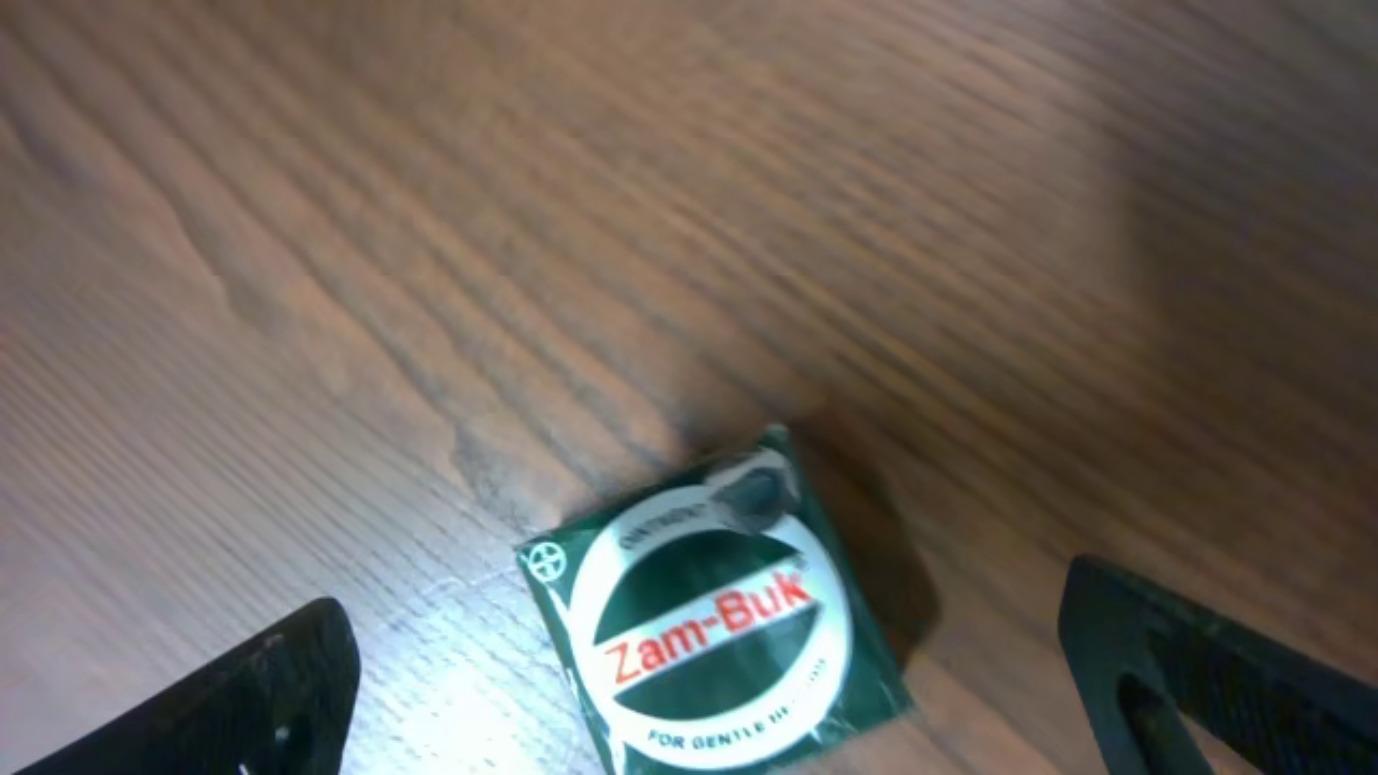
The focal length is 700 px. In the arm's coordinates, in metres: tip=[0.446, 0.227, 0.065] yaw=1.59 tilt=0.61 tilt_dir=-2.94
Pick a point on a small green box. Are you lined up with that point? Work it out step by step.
Small green box: pixel (724, 655)
Where the gripper would land if lowered straight down: (711, 598)
Error right in the picture ≈ 0.002 m
Error up in the picture ≈ -0.011 m
Picture right, in the arm's axes = (cos(yaw), sin(yaw)) = (cos(1.59), sin(1.59)) = (-0.019, 1.000)
Picture up, in the arm's axes = (-sin(yaw), cos(yaw)) = (-1.000, -0.019)
Move = error right × picture right + error up × picture up = 0.002 × (-0.019, 1.000) + (-0.011) × (-1.000, -0.019) = (0.011, 0.002) m
Goal = tip + move = (0.446, 0.227) + (0.011, 0.002) = (0.457, 0.229) m
Distance to move = √(0.011² + 0.002²) = 0.011 m
Lined up (within 0.02 m)? 0.011 < 0.02, so yes
